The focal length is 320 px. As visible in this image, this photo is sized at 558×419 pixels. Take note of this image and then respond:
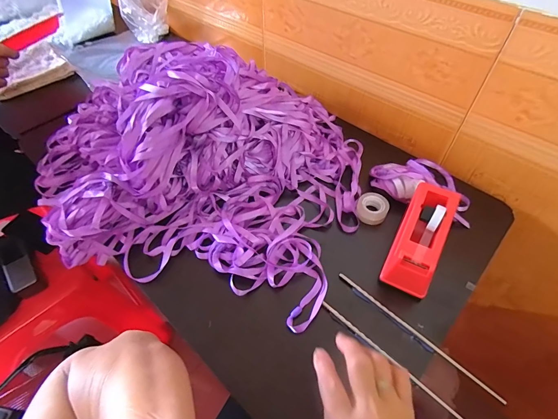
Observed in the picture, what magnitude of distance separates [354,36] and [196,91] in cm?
31.0

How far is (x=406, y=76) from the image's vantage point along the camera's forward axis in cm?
55.0

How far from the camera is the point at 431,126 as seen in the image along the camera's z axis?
0.58 m

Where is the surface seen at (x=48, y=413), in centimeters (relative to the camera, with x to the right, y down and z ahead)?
(-17.5, 15.4, 24.4)

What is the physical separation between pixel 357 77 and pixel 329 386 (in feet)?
1.77

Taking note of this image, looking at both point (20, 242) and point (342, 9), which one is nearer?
point (342, 9)

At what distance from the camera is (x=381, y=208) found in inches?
20.16

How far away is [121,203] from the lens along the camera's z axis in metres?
0.49

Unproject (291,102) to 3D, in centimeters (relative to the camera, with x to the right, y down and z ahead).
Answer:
(2.2, -19.4, 58.1)

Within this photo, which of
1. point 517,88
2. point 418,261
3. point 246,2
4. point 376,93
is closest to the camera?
point 418,261

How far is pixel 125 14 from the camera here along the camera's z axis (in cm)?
90.3

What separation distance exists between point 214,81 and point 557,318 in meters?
0.79

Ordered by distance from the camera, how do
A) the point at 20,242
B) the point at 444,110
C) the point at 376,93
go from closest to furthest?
the point at 444,110
the point at 376,93
the point at 20,242

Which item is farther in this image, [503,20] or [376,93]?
[376,93]

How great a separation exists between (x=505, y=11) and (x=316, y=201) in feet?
1.17

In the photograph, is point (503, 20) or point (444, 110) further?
point (444, 110)

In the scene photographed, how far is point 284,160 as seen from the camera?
55.4 cm

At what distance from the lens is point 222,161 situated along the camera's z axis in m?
0.50

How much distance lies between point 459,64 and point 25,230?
3.555ft

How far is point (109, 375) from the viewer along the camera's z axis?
0.782ft

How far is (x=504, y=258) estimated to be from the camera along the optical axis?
2.167 ft

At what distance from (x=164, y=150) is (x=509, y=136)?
20.71 inches

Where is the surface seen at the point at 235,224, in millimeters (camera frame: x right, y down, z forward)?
(-65, 22, 476)
